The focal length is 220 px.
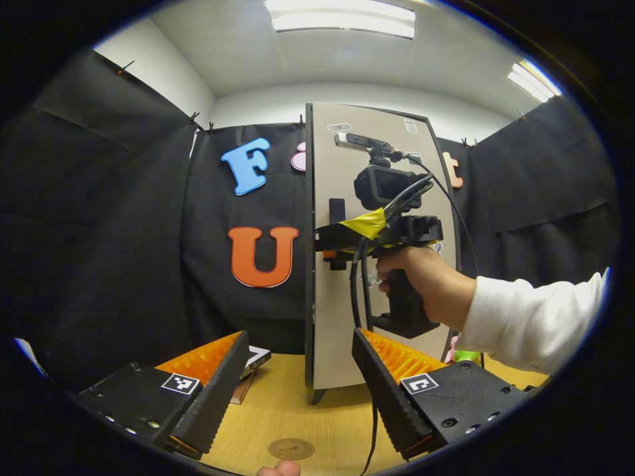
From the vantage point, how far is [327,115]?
18.52 inches

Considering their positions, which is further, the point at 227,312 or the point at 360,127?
the point at 227,312

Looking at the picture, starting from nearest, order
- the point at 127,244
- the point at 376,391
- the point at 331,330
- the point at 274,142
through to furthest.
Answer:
the point at 376,391, the point at 331,330, the point at 127,244, the point at 274,142

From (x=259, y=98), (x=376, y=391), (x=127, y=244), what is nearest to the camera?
(x=376, y=391)

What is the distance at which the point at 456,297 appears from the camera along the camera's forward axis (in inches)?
6.32

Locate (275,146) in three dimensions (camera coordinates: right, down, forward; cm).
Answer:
(-21.2, -54.1, 99.0)

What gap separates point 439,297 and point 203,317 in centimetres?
94.1

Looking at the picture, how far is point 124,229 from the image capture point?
546mm

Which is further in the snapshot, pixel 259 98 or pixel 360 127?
pixel 259 98

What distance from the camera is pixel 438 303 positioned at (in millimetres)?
175

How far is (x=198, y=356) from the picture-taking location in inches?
3.70

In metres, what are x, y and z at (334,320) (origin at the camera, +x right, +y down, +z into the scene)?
(0.035, 0.187, 0.394)

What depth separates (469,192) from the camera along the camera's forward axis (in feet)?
3.128

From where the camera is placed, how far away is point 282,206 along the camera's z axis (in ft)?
2.937

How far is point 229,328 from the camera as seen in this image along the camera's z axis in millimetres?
789

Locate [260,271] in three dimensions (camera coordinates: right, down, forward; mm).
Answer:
(-229, 153, 819)

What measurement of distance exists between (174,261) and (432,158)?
1.022 meters

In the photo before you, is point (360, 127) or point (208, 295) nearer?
point (360, 127)

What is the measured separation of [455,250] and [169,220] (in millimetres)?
1032

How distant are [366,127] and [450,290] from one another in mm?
489

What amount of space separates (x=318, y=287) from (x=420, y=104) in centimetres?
205.7

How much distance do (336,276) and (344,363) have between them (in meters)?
0.223

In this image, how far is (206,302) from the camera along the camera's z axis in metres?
0.801
